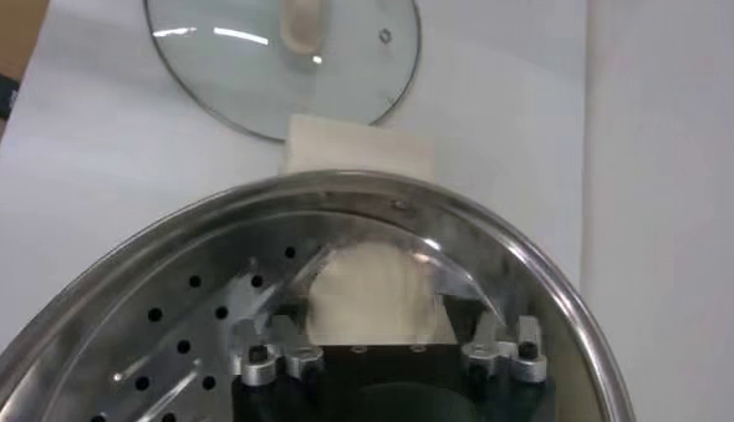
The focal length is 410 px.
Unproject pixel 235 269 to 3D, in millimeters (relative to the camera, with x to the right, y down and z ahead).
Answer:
(-73, 33, 229)

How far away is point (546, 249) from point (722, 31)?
0.860 ft

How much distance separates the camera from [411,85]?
444 mm

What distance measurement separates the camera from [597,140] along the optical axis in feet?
1.676

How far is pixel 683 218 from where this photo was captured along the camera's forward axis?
1.306ft

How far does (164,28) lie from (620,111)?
0.507 metres

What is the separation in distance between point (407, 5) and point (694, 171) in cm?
34.1

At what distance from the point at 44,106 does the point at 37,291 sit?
157mm

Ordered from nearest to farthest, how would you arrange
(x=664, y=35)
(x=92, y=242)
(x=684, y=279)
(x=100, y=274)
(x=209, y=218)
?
(x=100, y=274) → (x=209, y=218) → (x=92, y=242) → (x=684, y=279) → (x=664, y=35)

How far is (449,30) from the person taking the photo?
1.562ft

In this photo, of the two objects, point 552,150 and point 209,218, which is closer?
point 209,218

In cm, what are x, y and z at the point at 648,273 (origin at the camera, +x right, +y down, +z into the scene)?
(28.8, 6.3, 42.2)

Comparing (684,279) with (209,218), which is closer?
(209,218)

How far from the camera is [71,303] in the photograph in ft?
0.553

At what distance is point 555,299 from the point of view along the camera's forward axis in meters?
0.237

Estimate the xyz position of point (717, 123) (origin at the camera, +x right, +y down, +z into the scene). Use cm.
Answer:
(32.4, -8.1, 38.3)

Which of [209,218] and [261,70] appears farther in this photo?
[261,70]

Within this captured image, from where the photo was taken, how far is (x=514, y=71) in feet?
1.552

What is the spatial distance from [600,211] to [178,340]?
46.1 centimetres

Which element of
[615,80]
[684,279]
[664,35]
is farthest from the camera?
[615,80]

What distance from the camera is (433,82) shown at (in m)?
0.450

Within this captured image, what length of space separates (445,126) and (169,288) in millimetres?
314

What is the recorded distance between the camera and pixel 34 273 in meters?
0.325
